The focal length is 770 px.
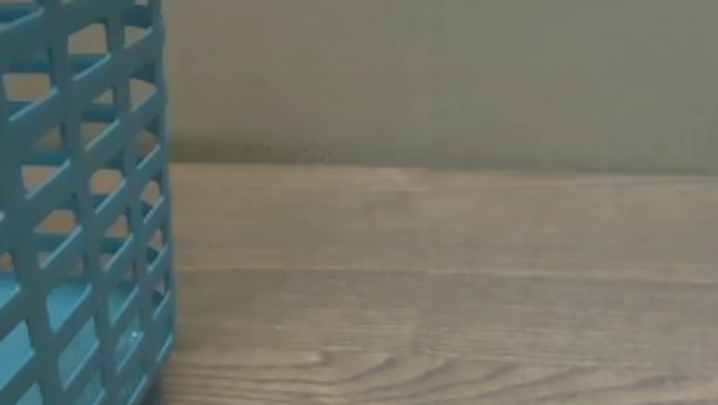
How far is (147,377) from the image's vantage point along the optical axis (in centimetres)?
32.2

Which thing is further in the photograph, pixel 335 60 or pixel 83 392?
pixel 335 60

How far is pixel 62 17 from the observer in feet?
0.726

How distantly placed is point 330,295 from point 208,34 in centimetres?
27.0

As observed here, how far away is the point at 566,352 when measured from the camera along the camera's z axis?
40.2cm

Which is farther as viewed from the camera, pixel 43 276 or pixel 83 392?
pixel 83 392

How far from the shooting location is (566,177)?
1.981ft

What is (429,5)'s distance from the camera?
0.586m

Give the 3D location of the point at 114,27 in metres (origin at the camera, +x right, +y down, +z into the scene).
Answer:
(-0.080, -0.057, 0.254)

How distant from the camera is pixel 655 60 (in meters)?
0.577

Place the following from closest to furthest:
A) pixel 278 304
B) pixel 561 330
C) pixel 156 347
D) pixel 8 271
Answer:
pixel 8 271 < pixel 156 347 < pixel 561 330 < pixel 278 304

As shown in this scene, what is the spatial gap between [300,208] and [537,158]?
19.8 cm

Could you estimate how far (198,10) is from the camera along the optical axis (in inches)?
24.26

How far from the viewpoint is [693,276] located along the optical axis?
46.8 centimetres

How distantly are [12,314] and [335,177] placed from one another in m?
0.420

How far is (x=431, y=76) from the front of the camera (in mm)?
608

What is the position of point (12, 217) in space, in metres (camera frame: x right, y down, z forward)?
(-0.093, 0.004, 0.206)

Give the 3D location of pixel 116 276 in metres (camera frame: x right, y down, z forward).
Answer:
(-0.088, 0.027, 0.275)

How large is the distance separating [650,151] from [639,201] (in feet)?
0.204

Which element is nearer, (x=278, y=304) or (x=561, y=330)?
(x=561, y=330)

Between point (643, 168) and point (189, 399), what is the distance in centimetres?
40.8

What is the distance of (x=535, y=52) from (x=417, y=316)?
0.254m

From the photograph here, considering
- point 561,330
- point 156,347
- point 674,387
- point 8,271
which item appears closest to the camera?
point 8,271
